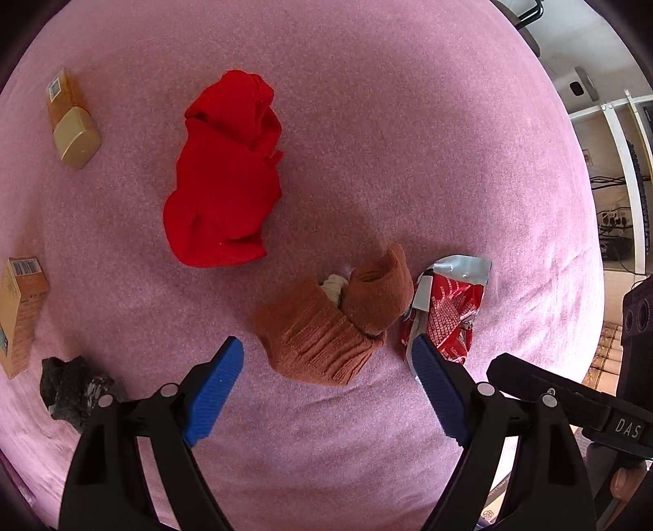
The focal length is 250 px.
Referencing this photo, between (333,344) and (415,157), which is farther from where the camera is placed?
(415,157)

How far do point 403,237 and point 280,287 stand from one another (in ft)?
0.24

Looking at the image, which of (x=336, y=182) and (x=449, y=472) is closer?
(x=336, y=182)

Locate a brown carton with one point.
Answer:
(21, 311)

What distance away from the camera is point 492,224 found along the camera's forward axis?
15.5cm

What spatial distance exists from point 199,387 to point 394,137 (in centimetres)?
16.0

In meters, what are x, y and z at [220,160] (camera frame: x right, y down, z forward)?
(-0.043, -0.046, 0.090)

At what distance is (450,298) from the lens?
13.2 cm

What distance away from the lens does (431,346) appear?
9.5 cm

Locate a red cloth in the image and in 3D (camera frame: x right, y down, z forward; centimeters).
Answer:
[225,176], at (-4.1, -3.9, 9.1)

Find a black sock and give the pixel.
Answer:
(69,392)

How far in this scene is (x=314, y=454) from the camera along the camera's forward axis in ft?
0.46

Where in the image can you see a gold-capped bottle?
[74,123]

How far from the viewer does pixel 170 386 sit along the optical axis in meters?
0.07

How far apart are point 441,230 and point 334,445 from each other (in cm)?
15.8

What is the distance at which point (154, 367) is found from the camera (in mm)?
115

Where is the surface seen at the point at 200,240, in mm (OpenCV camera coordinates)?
(-54, -13, 97)

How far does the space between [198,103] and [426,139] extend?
0.442 feet

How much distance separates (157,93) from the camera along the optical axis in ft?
0.33

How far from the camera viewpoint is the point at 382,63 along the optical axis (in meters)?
0.13

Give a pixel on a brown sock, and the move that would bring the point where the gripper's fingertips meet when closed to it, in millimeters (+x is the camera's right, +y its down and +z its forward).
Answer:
(331, 331), offset (2, -9, -21)

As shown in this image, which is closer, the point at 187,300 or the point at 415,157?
the point at 187,300
